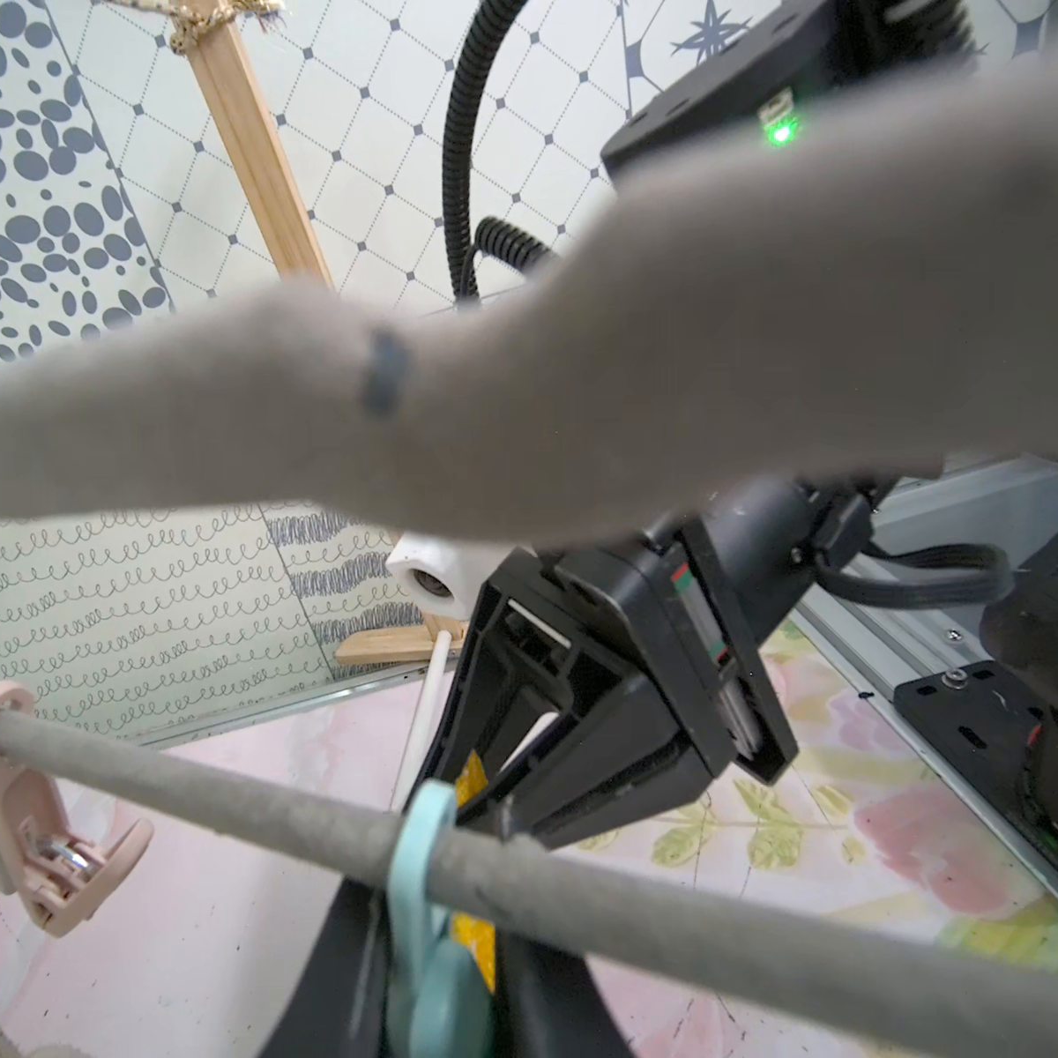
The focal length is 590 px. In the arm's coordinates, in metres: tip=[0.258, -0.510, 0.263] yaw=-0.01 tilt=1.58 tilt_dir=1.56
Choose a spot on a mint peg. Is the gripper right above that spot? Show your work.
Mint peg: at (410, 891)
Spot straight below the gripper: below the picture
Gap right in the picture ≈ 0.003 m
Gap up in the picture ≈ -0.022 m (measured parallel to the ground, though from here the point appears above the landing spot)
Picture right, in the arm's axes = (cos(yaw), sin(yaw)) = (cos(-0.01), sin(-0.01)) = (1.000, -0.010)
Picture up, in the arm's axes = (-sin(yaw), cos(yaw)) = (0.010, 1.000)
Move = gap right × picture right + gap up × picture up = 0.003 × (1.000, -0.010) + (-0.022) × (0.010, 1.000) = (0.003, -0.022) m
New position = tip + move = (0.258, -0.510) + (0.003, -0.022) = (0.261, -0.532) m
Length of the move = √(0.003² + (-0.022)²) = 0.022 m
Lined up (within 0.02 m)? 0.022 ≥ 0.02, so no
